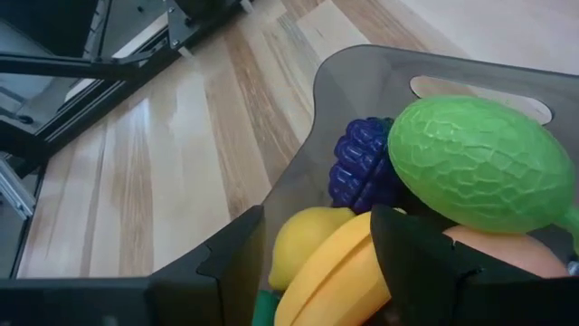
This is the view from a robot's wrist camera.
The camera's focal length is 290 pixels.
Looking at this photo, which side of the produce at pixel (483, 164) holds the banana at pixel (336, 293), right or left?
A: right
B: left
Answer:
B
Would shoving the produce rightward bring it closer to the middle of the picture?
A: yes
B: no
Answer:
B
If the photo were rotated 90 degrees clockwise, which would be further right: the banana or the produce?
A: the produce
B: the banana
Answer:
A
Treated as a south-up map, would the banana lie to the south of the produce?
A: yes
B: no
Answer:
B
